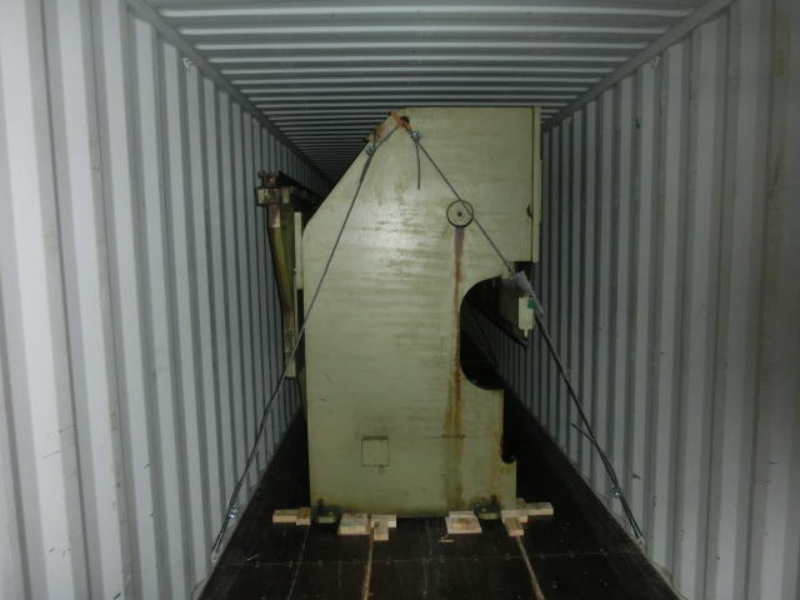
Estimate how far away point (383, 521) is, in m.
3.359
